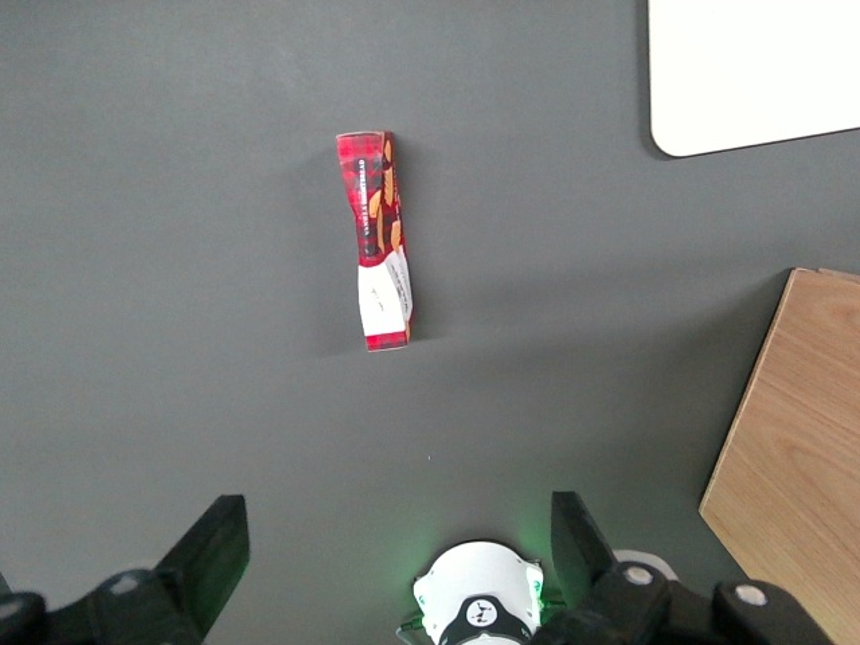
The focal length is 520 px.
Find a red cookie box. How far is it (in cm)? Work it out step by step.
Position in the image: (378, 242)
Edge pixels: (362, 132), (393, 348)
Apparent span = sqrt((393 - 362)**2 + (348 - 132)**2) = 218 px
Actual span ~ 20.8 cm
Depth = focal length * actual span / apparent span = 520 * 20.8 / 218 = 49.6 cm
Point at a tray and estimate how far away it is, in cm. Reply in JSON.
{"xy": [753, 69], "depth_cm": 54.6}
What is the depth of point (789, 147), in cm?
57.3
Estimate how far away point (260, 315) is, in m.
0.624
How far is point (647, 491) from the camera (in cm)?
71.8
